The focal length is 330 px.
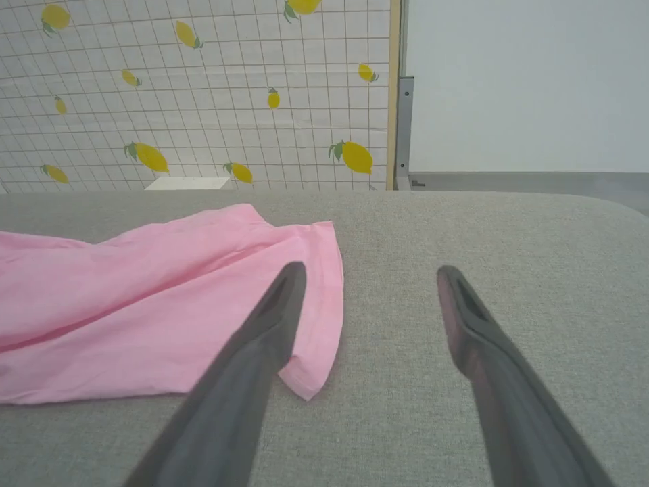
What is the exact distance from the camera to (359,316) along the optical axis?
0.813ft

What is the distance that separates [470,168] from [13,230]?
106.1 centimetres

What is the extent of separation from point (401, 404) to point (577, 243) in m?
0.251

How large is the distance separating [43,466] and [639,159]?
1.415 metres

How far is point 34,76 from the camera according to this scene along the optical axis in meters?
0.902

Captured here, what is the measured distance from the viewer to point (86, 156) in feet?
3.395

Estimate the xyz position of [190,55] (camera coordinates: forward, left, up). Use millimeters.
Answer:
(816, 317, 449)

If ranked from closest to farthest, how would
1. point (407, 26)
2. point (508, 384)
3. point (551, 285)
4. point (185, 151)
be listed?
1. point (508, 384)
2. point (551, 285)
3. point (407, 26)
4. point (185, 151)

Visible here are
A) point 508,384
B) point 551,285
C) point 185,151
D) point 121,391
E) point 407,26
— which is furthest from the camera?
point 185,151

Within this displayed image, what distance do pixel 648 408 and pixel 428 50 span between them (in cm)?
91.0

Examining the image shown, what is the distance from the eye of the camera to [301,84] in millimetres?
818

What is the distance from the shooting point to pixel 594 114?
873 mm

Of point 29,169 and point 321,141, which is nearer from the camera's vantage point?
point 321,141

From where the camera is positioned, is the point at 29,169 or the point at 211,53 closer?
the point at 211,53

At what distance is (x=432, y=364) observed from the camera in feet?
0.696

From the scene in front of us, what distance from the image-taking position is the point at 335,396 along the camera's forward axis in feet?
0.660

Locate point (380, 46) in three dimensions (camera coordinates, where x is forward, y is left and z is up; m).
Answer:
(0.740, -0.129, 0.448)

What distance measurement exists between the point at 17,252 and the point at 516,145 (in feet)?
3.674

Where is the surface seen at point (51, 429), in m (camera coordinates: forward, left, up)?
(0.206, 0.161, -0.110)

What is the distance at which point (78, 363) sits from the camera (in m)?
0.219

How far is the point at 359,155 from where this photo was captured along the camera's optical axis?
906 millimetres

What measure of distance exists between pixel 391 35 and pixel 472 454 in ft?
2.636
